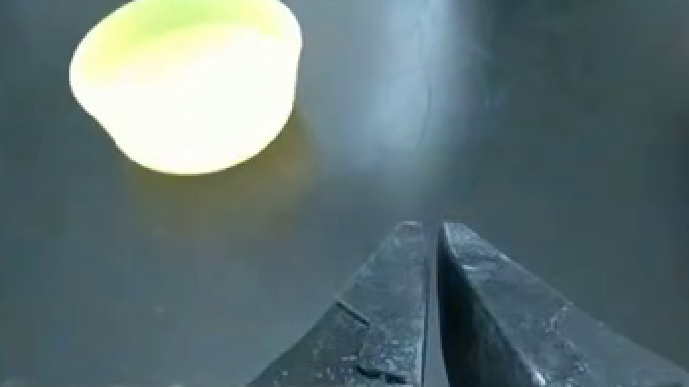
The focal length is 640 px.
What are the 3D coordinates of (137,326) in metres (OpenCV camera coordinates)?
(-0.088, 0.056, 0.281)

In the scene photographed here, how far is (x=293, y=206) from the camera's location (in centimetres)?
32.0

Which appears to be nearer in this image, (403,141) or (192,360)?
(192,360)

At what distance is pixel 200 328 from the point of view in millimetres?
278

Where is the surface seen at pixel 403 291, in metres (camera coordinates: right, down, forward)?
(0.007, 0.012, 0.079)

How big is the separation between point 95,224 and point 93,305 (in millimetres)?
48

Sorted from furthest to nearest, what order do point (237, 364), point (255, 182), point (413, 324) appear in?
point (255, 182), point (237, 364), point (413, 324)

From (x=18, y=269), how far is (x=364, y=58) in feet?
0.730

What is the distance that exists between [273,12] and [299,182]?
0.102 meters

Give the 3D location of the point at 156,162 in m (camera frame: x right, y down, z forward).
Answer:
(-0.097, -0.016, 0.336)

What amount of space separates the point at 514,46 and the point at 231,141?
189 mm

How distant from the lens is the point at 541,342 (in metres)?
0.066

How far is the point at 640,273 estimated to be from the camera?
11.04 inches

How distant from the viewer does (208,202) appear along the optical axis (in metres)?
0.326

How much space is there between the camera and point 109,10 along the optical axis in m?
0.452

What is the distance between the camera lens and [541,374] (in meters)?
0.061

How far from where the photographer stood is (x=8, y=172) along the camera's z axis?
35.0 cm

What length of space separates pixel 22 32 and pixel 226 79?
16.5cm

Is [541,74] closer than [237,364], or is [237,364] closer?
[237,364]

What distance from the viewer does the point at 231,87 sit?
1.258ft

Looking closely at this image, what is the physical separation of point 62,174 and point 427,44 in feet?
0.744

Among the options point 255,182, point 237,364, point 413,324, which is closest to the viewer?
point 413,324

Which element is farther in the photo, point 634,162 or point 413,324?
point 634,162
